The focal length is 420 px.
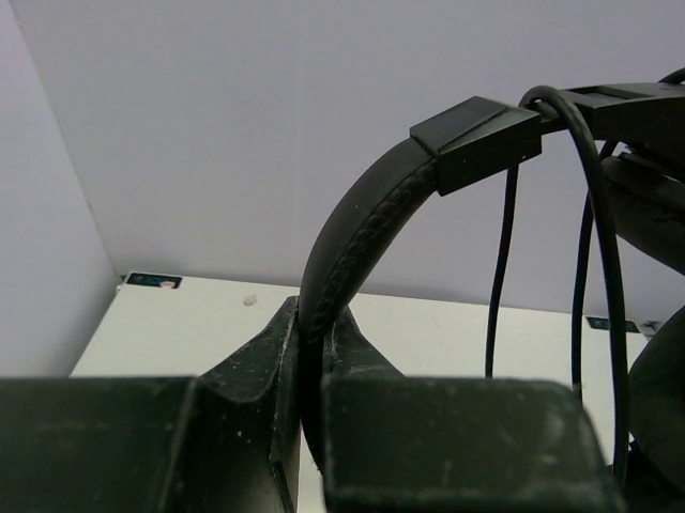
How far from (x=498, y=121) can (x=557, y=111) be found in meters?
0.02

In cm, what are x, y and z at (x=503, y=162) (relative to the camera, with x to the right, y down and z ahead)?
(3.9, -2.3, 9.7)

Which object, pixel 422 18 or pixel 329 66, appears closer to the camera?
pixel 422 18

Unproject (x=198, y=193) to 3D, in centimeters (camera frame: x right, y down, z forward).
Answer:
(-24.6, -12.0, 75.7)

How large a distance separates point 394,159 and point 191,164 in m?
0.68

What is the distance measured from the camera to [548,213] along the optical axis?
0.75m

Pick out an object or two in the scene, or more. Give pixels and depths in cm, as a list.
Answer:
- padded headband [359, 213]: 9.9 cm

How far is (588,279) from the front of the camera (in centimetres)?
84.7

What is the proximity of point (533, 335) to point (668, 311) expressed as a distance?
32.0cm

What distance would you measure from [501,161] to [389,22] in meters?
0.56

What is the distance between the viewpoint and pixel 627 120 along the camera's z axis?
100mm

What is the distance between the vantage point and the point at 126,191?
0.76 m

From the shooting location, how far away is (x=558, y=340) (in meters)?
0.85

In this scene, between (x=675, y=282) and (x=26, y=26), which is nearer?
(x=26, y=26)

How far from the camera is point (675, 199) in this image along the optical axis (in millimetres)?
105

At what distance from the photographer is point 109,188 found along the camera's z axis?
2.464 ft

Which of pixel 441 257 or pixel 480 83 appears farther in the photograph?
pixel 441 257

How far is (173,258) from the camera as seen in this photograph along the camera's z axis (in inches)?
34.12
